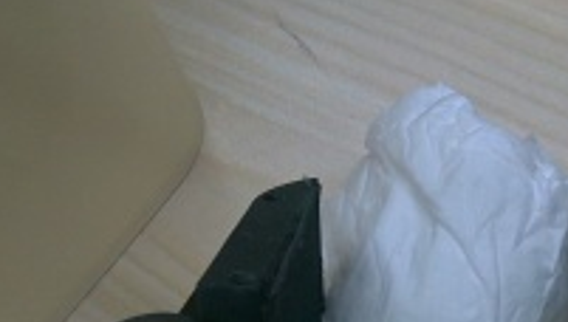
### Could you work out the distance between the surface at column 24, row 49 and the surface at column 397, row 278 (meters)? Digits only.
0.071

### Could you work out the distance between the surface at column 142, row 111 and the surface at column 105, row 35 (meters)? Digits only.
0.021

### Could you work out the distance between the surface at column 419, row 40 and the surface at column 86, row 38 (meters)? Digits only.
0.086

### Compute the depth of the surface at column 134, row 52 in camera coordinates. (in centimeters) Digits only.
13.1

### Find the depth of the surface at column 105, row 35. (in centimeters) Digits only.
12.2

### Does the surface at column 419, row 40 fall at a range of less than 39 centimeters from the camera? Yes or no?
yes

